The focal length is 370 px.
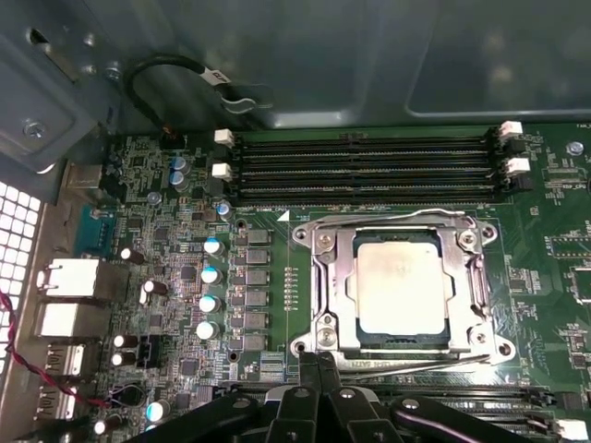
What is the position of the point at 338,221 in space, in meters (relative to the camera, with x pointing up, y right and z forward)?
(0.002, 0.022, 0.186)

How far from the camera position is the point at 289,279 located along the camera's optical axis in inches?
7.21

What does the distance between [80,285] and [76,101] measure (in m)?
0.078

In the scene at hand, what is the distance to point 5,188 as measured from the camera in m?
0.146

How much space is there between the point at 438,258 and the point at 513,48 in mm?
96

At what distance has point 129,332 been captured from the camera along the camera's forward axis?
181mm

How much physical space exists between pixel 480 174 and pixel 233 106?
0.438 ft

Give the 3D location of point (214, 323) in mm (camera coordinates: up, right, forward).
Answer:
(-48, -40, 178)

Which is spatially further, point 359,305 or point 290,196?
point 290,196

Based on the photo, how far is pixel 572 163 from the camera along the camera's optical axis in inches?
7.53

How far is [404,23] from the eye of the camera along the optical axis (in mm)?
141

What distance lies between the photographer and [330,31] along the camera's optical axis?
147mm

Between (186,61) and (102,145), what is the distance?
0.081 metres

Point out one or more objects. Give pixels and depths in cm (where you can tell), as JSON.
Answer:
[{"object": "thin wire locking lever", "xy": [432, 366]}, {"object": "cpu cover", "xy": [463, 241], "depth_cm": 17.6}]

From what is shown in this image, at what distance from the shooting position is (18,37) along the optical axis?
0.121 metres

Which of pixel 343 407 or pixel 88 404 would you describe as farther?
pixel 88 404

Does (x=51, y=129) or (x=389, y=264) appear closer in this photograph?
(x=51, y=129)

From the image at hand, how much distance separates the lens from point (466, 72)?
0.546 ft
